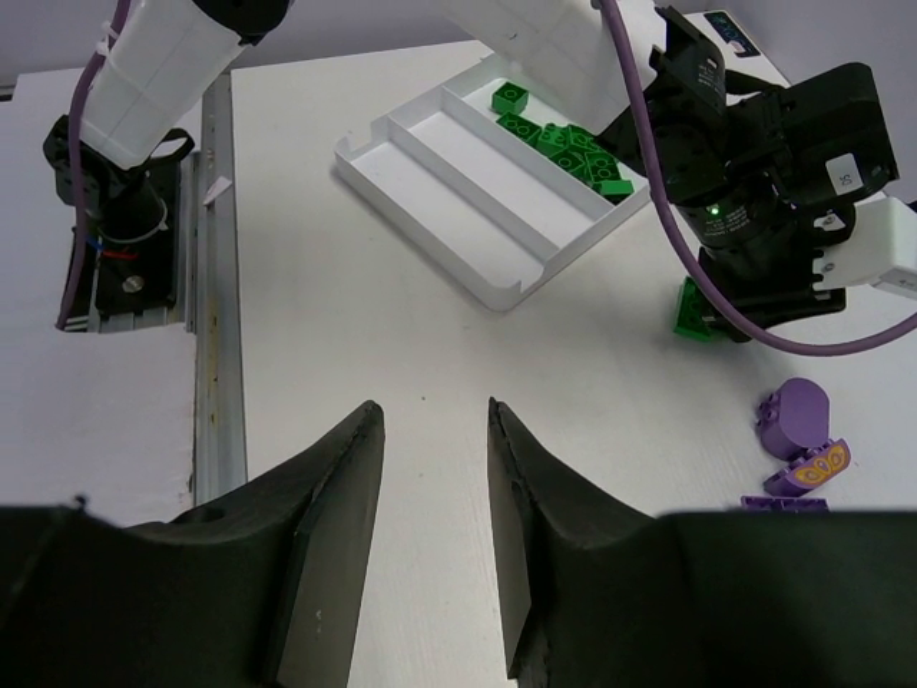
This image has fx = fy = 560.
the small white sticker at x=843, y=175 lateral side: right
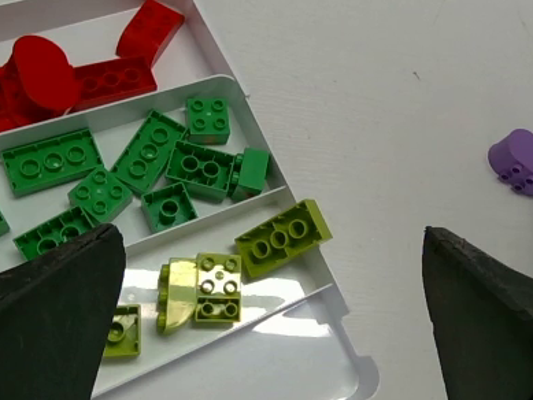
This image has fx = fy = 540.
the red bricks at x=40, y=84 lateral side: left
